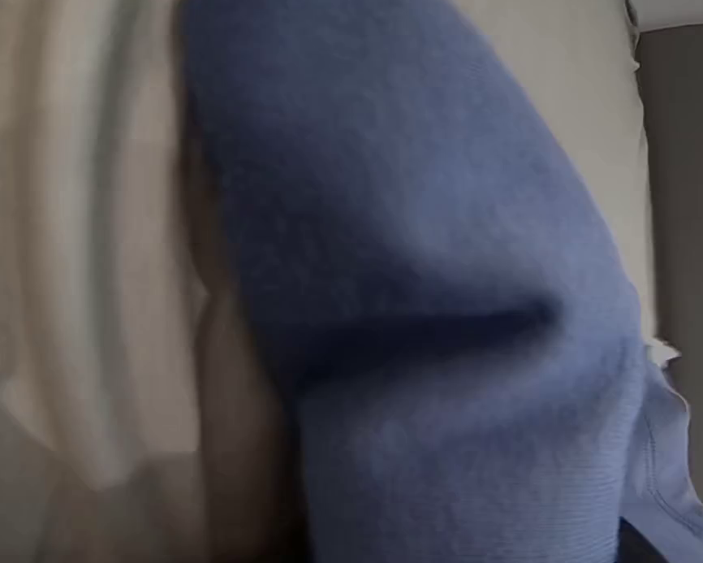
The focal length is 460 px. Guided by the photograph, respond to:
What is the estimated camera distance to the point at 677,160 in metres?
1.01

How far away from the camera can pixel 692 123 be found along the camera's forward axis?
1008 millimetres

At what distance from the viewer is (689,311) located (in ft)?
2.92

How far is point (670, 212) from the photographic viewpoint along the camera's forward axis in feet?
3.23

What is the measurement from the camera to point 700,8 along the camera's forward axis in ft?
3.31

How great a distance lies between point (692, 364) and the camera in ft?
2.80
